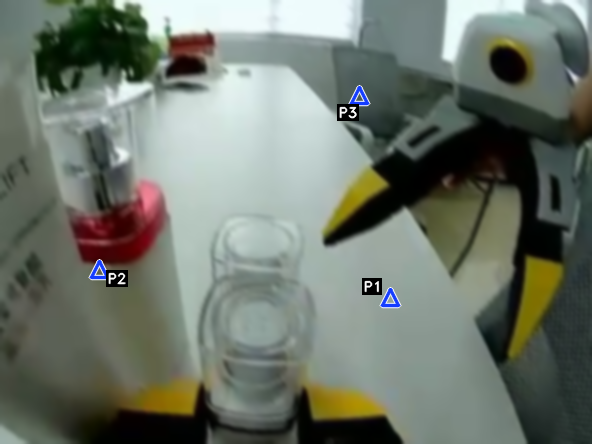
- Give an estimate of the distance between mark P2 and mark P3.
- 1676 millimeters.
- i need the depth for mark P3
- 1587 millimeters.
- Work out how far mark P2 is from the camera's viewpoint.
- 90 millimeters.
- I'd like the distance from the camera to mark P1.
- 264 millimeters.
